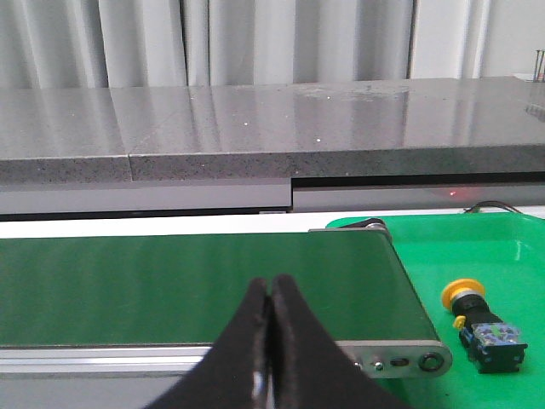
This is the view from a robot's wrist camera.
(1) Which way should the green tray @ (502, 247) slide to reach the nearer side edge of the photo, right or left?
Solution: right
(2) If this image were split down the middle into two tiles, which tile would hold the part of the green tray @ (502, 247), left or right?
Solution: right
